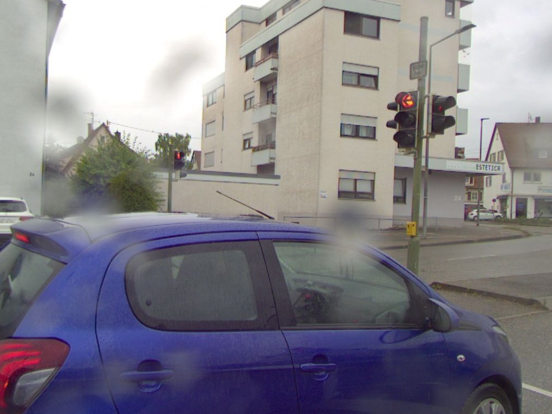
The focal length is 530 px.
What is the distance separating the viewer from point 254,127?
121ft

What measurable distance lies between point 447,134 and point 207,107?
73.1 ft

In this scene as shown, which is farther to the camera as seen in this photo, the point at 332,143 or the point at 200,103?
the point at 200,103

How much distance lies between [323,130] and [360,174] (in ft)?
11.2

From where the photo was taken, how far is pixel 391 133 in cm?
822

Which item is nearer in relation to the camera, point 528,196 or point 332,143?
point 332,143

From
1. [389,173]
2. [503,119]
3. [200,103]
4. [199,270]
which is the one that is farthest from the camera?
[503,119]

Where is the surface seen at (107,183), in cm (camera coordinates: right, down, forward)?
(-531, -71, 1626)

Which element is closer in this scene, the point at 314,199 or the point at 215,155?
the point at 314,199

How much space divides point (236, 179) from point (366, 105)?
13.7 m

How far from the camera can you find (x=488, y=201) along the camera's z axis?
264 ft

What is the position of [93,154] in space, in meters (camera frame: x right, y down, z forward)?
(-6.22, -1.74, 17.56)

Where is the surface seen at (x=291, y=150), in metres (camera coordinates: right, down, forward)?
(0.81, -3.21, 32.42)

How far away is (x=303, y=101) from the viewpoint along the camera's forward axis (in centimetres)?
3142

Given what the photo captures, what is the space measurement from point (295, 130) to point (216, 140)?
17.1 meters

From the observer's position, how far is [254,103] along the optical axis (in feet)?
121

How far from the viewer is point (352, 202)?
31226 mm

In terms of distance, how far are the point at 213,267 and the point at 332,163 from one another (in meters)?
28.0

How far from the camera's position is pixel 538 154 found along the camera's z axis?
7473cm

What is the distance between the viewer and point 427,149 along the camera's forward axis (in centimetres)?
3607

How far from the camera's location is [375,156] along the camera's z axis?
31.9 meters

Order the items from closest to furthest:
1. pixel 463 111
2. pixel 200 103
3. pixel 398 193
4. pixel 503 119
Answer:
pixel 398 193 < pixel 463 111 < pixel 200 103 < pixel 503 119

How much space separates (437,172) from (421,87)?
95.6 feet
